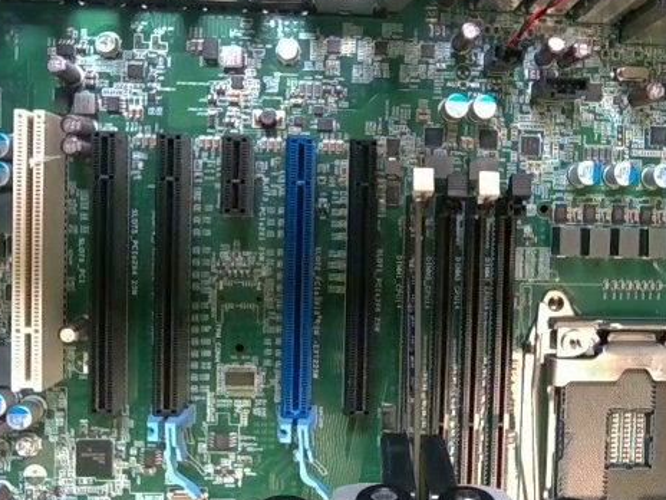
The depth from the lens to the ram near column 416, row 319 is 18.8 cm.
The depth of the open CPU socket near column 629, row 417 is 19.1 cm.
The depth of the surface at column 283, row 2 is 18.1 cm.
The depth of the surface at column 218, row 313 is 19.2 cm.
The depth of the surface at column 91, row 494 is 19.4 cm.
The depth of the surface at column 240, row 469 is 19.4 cm.
